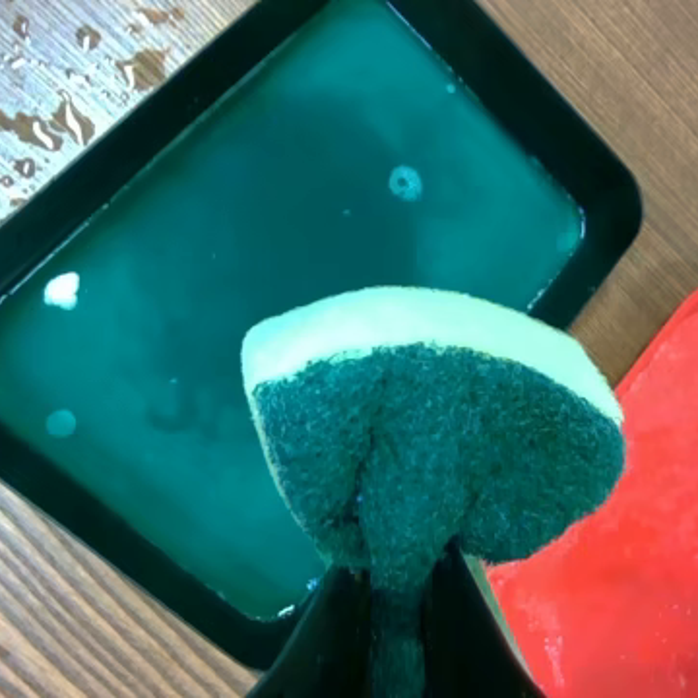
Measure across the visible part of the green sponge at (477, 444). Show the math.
True size ≈ 4.4 cm
Endpoints: (301, 527), (607, 384)
Size in pixels = √((607 − 301)² + (527 − 384)²) = 338 px
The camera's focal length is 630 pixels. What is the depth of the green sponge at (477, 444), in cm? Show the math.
Distance from the camera = focal length × true size ÷ size in pixels = 630 × 4.4 ÷ 338 = 8.2 cm
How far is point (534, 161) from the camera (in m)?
0.323
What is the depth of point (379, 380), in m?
0.073
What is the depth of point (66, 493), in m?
0.239
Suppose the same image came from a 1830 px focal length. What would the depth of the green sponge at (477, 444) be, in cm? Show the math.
Distance from the camera = focal length × true size ÷ size in pixels = 1830 × 4.4 ÷ 338 = 23.8 cm
